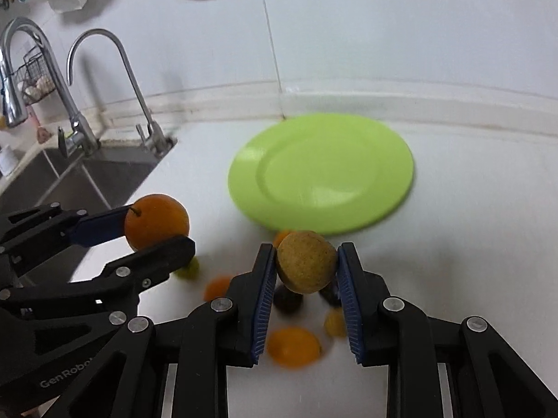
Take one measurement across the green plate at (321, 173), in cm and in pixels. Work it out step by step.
Physical span ≈ 21.3 cm
Edge pixels: (230, 167), (412, 179)
Span in pixels = sqrt((412 - 230)^2 + (179 - 167)^2) = 182 px
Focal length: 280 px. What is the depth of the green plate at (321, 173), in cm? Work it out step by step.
Depth = focal length * physical span / span in pixels = 280 * 21.3 / 182 = 32.8 cm
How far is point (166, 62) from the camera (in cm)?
44.6
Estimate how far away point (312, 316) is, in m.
0.21
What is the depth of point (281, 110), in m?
0.45
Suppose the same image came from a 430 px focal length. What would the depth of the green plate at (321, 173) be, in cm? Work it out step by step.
Depth = focal length * physical span / span in pixels = 430 * 21.3 / 182 = 50.3 cm
